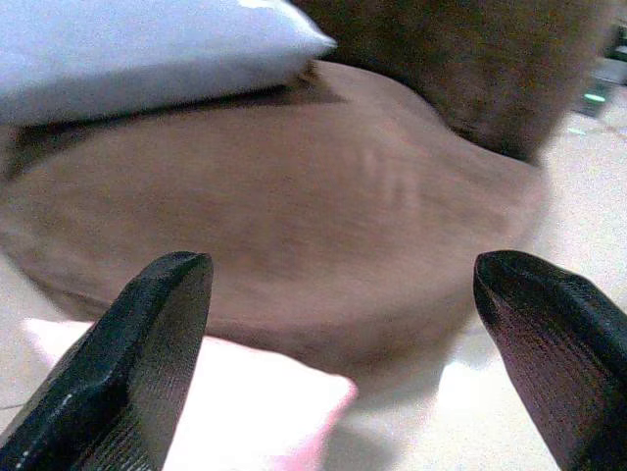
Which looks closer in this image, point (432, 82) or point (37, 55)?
point (37, 55)

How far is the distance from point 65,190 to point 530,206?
0.513 metres

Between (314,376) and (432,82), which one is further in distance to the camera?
(432,82)

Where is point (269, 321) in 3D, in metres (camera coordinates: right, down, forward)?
(-0.038, 0.078, 0.353)

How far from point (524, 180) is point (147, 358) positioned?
0.508m

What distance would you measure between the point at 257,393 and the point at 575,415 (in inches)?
10.99

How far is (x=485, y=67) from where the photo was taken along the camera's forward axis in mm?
459

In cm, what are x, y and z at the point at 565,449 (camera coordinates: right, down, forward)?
(4.6, 3.9, 7.3)

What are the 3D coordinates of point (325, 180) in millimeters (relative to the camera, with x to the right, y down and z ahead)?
(13, -54, 419)

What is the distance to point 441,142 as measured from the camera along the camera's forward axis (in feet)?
1.633

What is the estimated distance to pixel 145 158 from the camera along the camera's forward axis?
43.9 centimetres

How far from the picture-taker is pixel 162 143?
17.78 inches

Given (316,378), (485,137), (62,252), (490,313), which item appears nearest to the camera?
(490,313)

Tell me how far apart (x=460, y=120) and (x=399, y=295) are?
269 mm

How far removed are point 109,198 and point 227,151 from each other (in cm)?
13.1

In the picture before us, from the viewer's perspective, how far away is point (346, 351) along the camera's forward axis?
0.396 m

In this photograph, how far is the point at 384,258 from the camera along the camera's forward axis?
1.239 ft

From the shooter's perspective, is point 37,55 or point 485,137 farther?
point 485,137

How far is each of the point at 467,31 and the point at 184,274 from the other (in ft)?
1.664

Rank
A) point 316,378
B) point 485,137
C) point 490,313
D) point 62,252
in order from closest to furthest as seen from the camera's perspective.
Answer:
point 490,313 < point 316,378 < point 62,252 < point 485,137

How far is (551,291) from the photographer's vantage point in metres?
0.074

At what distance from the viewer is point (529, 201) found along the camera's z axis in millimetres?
462

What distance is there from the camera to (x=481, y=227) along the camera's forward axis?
41.9 centimetres
